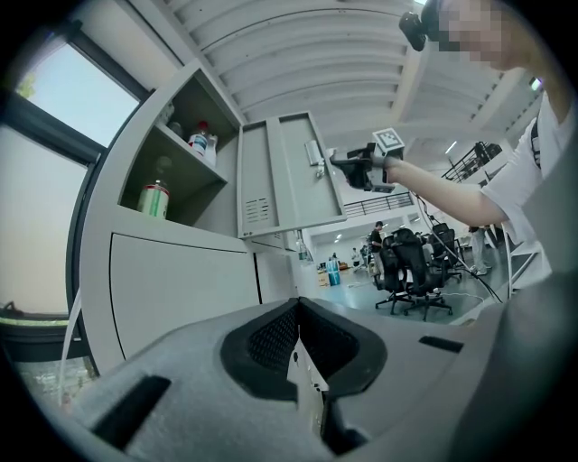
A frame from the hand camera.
(1) How far does the door seen at (289,172) sit from the point at (363,125)? Roughly is fine.
Solution: 165 cm
(2) Please verify whether the lens is less than 20 cm from the point at (387,189).
Solution: No
(3) which one closer to camera, the point at (189,149) or the point at (209,212)?
Solution: The point at (189,149)
(4) Which one is more in the foreground, the door seen at (289,172) or the point at (363,125)?
Solution: The door seen at (289,172)
